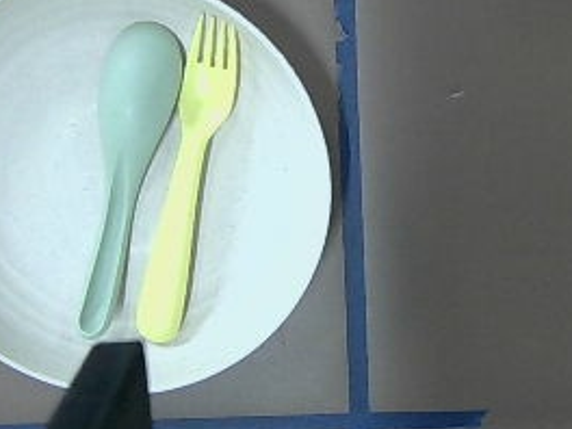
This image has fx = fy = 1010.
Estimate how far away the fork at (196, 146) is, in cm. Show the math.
True size ≈ 15.5 cm
Edges: (158, 343), (222, 20)
Apparent size = √((222 - 158)² + (343 - 20)²) = 329 px
Distance from the camera = focal length × true size / apparent size = 1010 × 15.5 / 329 = 47.6 cm
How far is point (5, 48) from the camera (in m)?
0.465
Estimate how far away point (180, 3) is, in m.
0.457
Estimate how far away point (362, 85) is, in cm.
47.4
